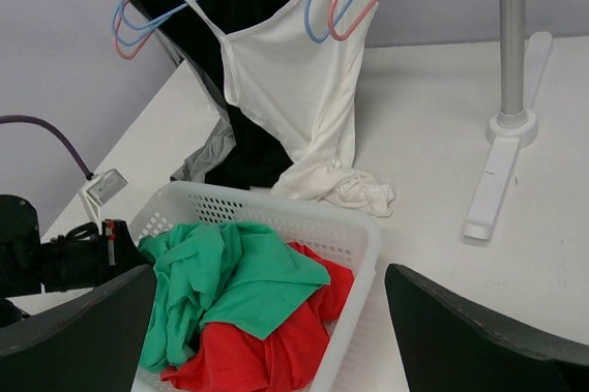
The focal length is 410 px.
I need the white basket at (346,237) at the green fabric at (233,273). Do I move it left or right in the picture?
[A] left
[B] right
[A]

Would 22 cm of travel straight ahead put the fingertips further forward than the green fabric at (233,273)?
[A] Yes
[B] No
[A]

